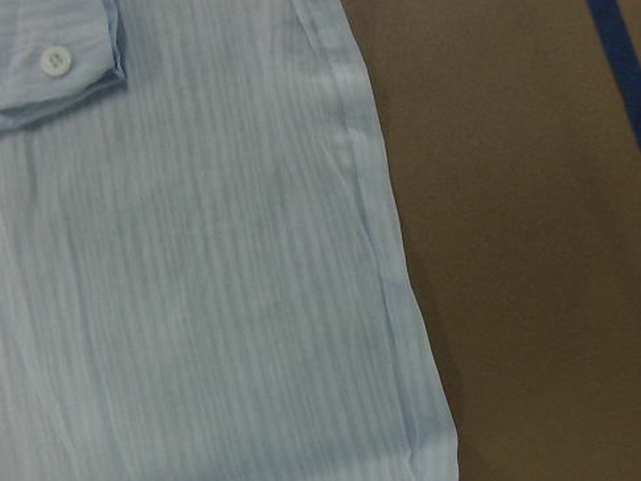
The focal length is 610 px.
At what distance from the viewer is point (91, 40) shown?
24.1 cm

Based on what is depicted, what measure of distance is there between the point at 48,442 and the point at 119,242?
8.6 cm

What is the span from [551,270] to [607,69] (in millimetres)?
74

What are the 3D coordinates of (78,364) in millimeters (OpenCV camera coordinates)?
(-97, 49, 243)

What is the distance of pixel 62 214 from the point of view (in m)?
0.246

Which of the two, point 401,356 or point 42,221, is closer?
point 401,356

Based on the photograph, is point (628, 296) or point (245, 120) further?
point (245, 120)

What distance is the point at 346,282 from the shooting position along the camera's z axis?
229 millimetres

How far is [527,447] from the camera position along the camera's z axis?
8.57 inches

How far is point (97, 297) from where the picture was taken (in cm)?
24.3

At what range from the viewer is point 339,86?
0.232 meters

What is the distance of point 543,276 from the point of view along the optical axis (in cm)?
22.0

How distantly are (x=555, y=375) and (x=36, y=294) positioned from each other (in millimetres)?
203

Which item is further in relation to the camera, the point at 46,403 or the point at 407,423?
the point at 46,403

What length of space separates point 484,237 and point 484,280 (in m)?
0.016

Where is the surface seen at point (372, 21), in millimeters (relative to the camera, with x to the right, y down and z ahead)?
(19, -82, 232)

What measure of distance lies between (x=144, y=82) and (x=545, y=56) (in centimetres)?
15.2

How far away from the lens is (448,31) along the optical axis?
22.8 cm

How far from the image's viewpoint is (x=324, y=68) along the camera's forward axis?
233 mm

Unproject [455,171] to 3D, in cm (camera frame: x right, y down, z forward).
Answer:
(4.9, -2.5, 22.5)

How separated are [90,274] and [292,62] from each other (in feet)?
0.378
